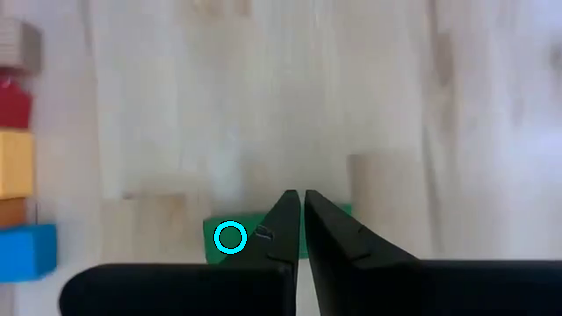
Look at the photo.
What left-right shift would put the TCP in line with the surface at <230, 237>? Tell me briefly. Around 3.5 centimeters left.
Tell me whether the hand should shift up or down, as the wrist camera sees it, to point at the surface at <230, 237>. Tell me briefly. Camera frame says down.
